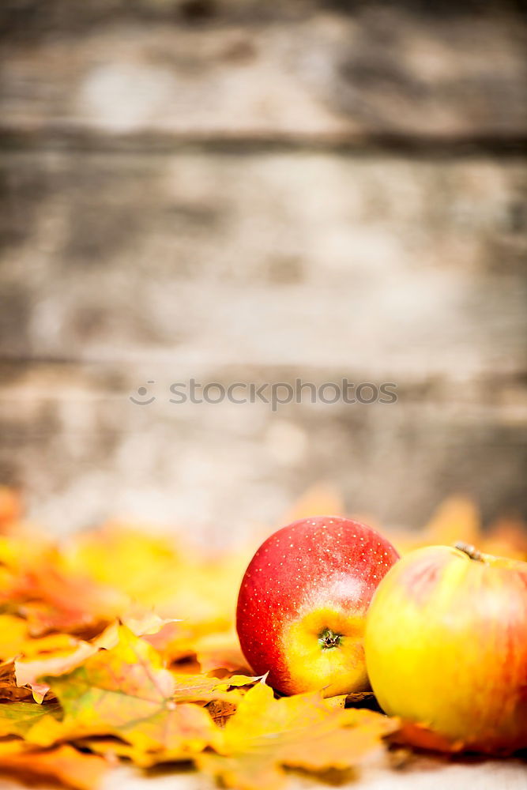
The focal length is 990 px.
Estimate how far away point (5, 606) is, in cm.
46.7
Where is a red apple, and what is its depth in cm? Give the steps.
Pixel: (312, 604)
Edge pixels: (284, 693), (339, 517)
Apparent span = sqrt((339 - 284)^2 + (693 - 517)^2) = 184 px
True span: about 7.5 cm
Depth = focal length * true span / apparent span = 990 * 7.5 / 184 = 40.4 cm
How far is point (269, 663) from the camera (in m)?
0.403
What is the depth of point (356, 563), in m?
0.405
